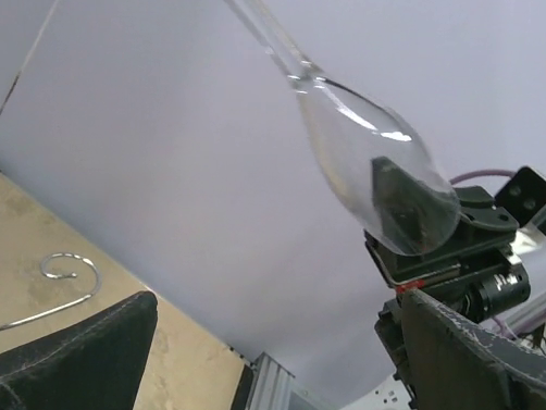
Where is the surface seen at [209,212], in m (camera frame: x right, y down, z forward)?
(-0.126, 0.016, 0.861)

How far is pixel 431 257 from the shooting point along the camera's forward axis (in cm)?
28.2

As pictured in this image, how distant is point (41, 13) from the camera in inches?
30.37

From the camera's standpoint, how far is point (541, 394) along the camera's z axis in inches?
2.37

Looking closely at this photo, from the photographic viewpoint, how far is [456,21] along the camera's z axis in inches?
25.40

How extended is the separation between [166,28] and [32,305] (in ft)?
1.688

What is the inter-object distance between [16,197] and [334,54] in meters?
0.655

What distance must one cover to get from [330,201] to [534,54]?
410 mm

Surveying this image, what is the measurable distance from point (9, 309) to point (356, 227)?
1.976 feet

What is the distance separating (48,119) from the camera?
0.854 meters

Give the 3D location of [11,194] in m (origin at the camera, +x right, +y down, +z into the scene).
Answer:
(-0.501, -0.020, 0.843)

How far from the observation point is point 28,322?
681 millimetres

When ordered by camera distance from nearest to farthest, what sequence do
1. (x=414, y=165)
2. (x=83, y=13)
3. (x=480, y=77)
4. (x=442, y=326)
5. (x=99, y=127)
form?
1. (x=442, y=326)
2. (x=414, y=165)
3. (x=480, y=77)
4. (x=83, y=13)
5. (x=99, y=127)

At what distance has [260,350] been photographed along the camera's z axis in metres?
0.968

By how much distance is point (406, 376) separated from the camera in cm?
39.8

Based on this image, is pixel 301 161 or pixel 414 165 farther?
pixel 301 161

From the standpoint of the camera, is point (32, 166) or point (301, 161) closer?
point (301, 161)
